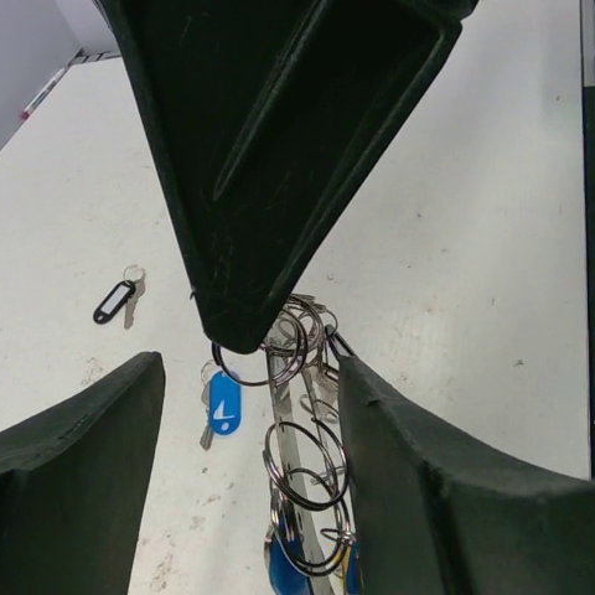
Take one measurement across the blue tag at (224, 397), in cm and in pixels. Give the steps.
True size ~ 4.3 cm
Edges: (224, 374), (224, 434)
Apparent size = 434 - 374 = 60 px
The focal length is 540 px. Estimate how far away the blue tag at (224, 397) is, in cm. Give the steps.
Distance = focal length * true size / apparent size = 540 * 4.3 / 60 = 38.7 cm
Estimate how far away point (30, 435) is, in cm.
8.6
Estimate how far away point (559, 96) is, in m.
0.47
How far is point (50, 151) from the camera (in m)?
0.69
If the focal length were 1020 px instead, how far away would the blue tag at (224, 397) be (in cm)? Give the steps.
Distance = focal length * true size / apparent size = 1020 * 4.3 / 60 = 73.1 cm
